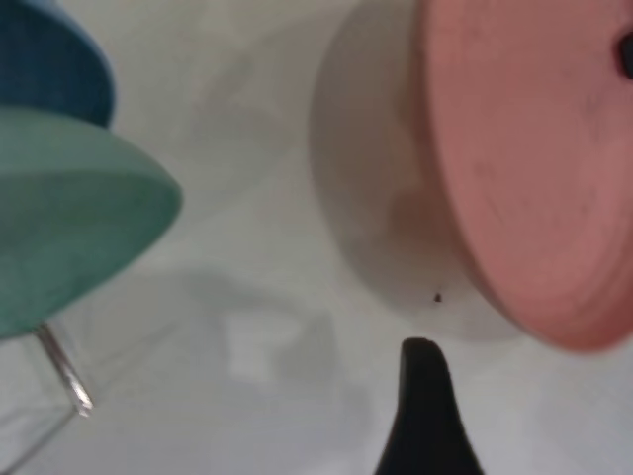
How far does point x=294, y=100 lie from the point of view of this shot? 0.314 meters
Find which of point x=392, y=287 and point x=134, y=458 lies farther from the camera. point x=392, y=287
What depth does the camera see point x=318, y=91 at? 0.319 meters
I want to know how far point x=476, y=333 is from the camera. 0.328 meters
